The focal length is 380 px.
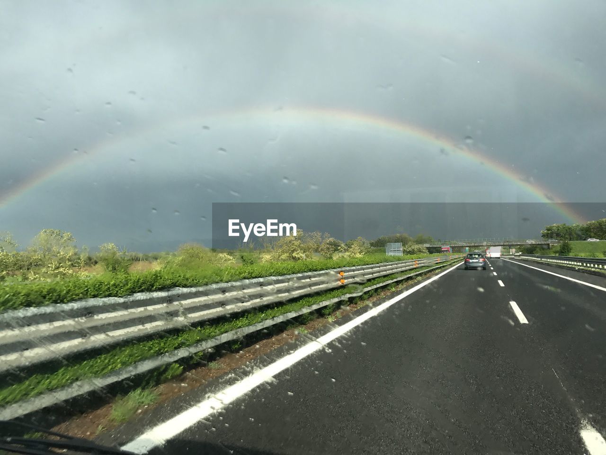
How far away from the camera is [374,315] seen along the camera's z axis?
29.4 feet

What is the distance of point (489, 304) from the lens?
36.0ft

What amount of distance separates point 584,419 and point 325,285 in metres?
5.91

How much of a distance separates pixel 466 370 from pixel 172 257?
5.01m

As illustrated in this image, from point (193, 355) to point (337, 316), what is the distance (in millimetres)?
4677

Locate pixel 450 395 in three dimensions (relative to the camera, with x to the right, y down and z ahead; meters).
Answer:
(1.56, 1.76, 4.04)

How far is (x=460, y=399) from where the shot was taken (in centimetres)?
392

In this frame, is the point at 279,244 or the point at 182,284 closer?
the point at 182,284

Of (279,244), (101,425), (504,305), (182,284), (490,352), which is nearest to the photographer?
(101,425)

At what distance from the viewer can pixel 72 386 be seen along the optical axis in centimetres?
335

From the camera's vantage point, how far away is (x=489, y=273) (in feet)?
89.2

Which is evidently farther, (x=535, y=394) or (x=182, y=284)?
(x=182, y=284)

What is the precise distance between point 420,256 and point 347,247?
1061cm

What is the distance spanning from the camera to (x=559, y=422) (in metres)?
3.40

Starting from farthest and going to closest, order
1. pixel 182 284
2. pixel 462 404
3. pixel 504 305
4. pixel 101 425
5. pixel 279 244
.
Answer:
pixel 279 244 > pixel 504 305 > pixel 182 284 > pixel 462 404 > pixel 101 425

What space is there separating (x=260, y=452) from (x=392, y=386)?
197cm

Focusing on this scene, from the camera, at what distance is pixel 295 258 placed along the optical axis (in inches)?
820

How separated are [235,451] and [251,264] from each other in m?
5.96

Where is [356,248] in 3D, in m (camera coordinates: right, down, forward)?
(4.06, 1.56, 28.98)

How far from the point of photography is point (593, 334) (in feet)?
22.5

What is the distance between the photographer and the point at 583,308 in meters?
9.83

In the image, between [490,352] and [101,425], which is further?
[490,352]

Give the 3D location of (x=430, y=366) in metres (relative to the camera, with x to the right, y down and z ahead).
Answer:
(1.69, 1.84, 5.09)
